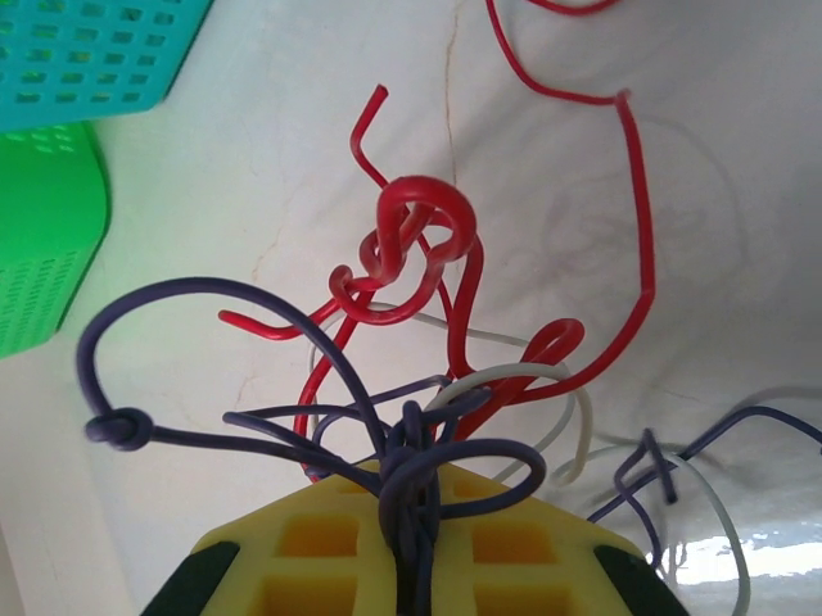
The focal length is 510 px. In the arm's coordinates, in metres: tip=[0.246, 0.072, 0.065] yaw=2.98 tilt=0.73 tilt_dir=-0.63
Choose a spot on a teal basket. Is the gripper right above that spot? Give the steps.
Teal basket: pixel (78, 58)
Going straight down, the gripper lands at: (543, 408)
Error right in the image ≈ -0.168 m
Error up in the image ≈ 0.109 m
Image right, in the arm's axes = (cos(yaw), sin(yaw)) = (cos(2.98), sin(2.98)) = (-0.987, 0.161)
Image up, in the arm's axes = (-sin(yaw), cos(yaw)) = (-0.161, -0.987)
Move = error right * image right + error up * image up = -0.168 * (-0.987, 0.161) + 0.109 * (-0.161, -0.987) = (0.148, -0.135) m
Target = tip + move = (0.246, 0.072) + (0.148, -0.135) = (0.394, -0.063) m
Length of the move = sqrt(0.148^2 + (-0.135)^2) = 0.200 m
Lined up (within 0.02 m)? 0.200 >= 0.02, so no
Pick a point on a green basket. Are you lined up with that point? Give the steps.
Green basket: pixel (53, 176)
Going straight down, the gripper lands at: (543, 408)
Error right in the image ≈ -0.262 m
Error up in the image ≈ 0.074 m
Image right, in the arm's axes = (cos(yaw), sin(yaw)) = (cos(2.98), sin(2.98)) = (-0.987, 0.161)
Image up, in the arm's axes = (-sin(yaw), cos(yaw)) = (-0.161, -0.987)
Move = error right * image right + error up * image up = -0.262 * (-0.987, 0.161) + 0.074 * (-0.161, -0.987) = (0.247, -0.115) m
Target = tip + move = (0.246, 0.072) + (0.247, -0.115) = (0.493, -0.043) m
Length of the move = sqrt(0.247^2 + (-0.115)^2) = 0.272 m
Lined up (within 0.02 m)? 0.272 >= 0.02, so no
